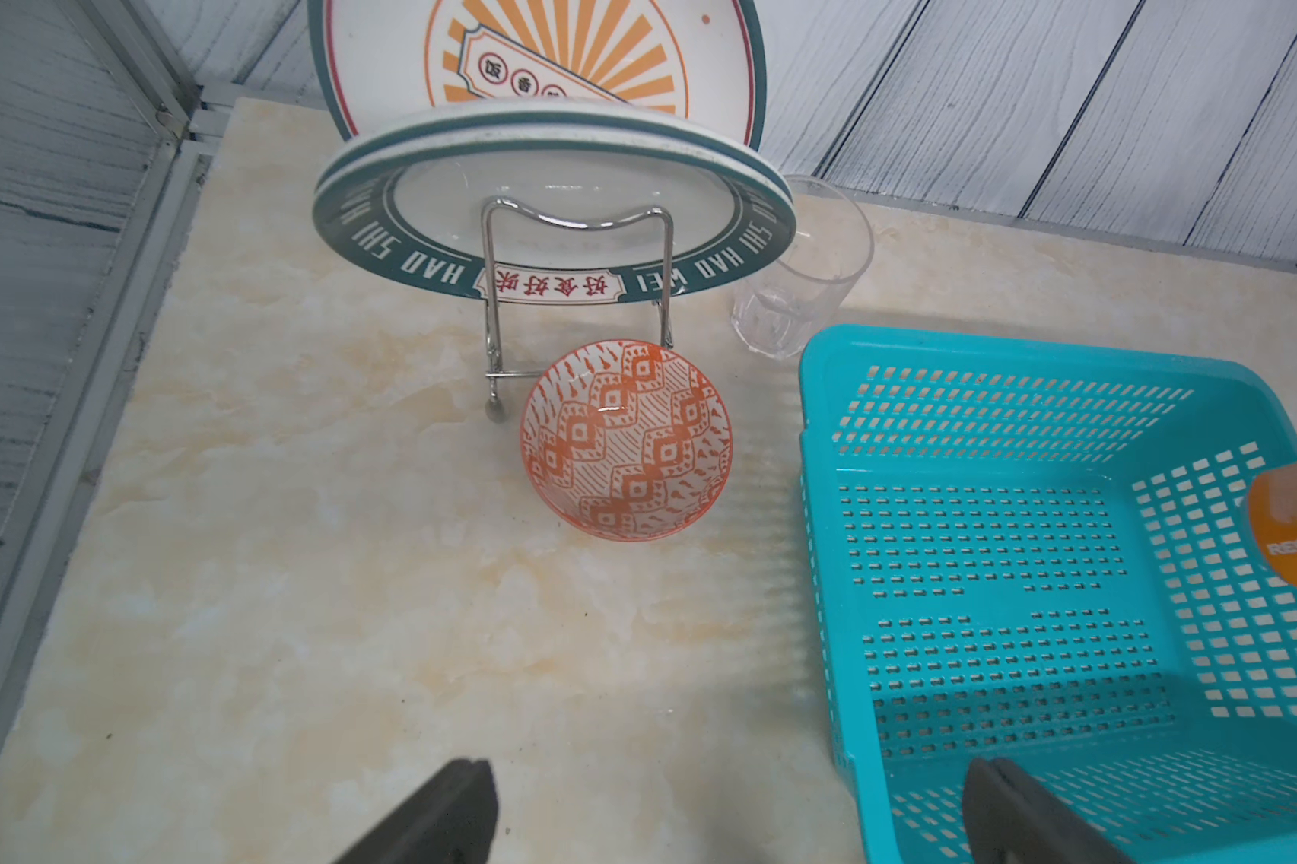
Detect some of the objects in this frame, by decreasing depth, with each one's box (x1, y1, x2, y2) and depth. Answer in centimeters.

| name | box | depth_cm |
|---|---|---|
| orange patterned bowl | [521, 340, 733, 542] | 32.9 |
| white plate | [308, 0, 765, 148] | 21.8 |
| white plate | [313, 100, 796, 305] | 20.7 |

